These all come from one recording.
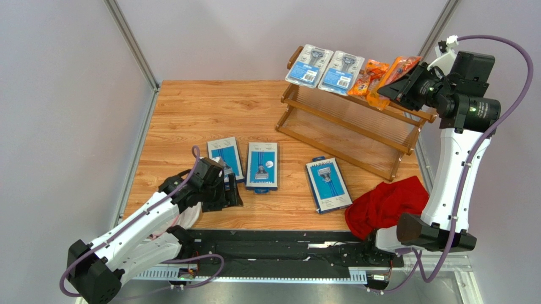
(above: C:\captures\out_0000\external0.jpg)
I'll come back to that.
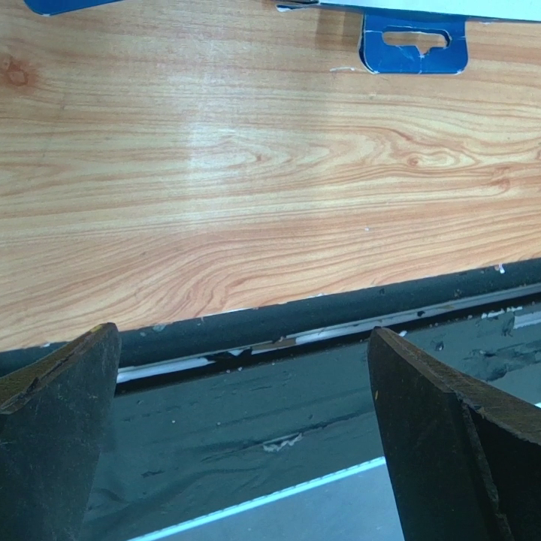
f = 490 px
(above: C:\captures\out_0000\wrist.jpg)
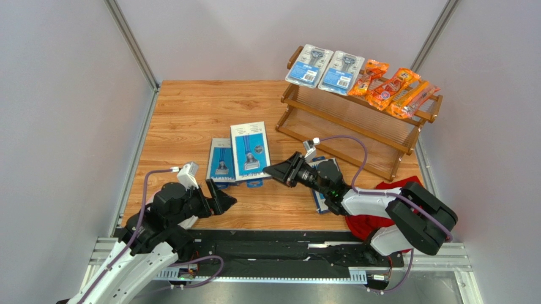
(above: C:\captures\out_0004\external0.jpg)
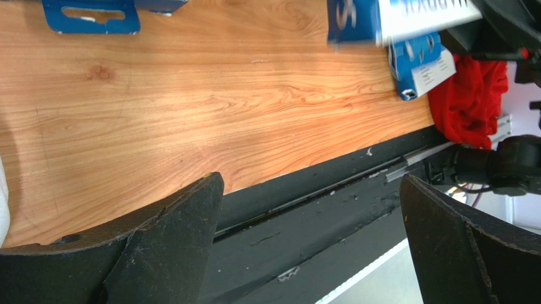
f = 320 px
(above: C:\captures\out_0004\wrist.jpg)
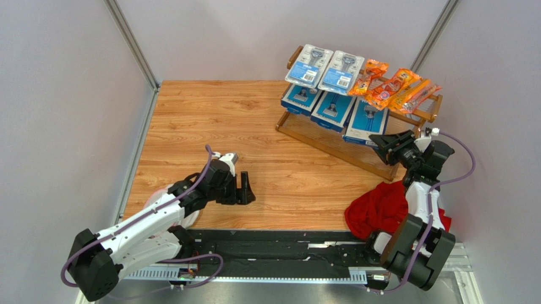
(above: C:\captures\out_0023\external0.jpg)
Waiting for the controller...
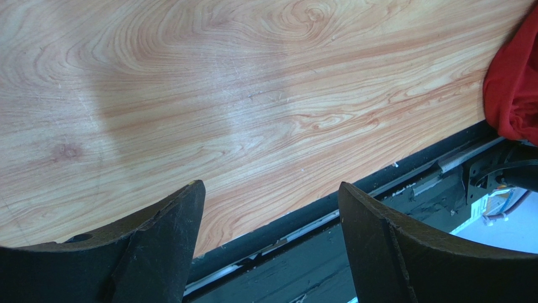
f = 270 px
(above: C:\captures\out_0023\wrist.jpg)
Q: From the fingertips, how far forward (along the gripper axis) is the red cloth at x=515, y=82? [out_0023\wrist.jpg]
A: About 19.4 cm.
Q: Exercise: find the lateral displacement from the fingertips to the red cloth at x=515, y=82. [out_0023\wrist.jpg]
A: Just about 28.9 cm right.
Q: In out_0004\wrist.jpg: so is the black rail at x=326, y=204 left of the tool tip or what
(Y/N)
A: N.
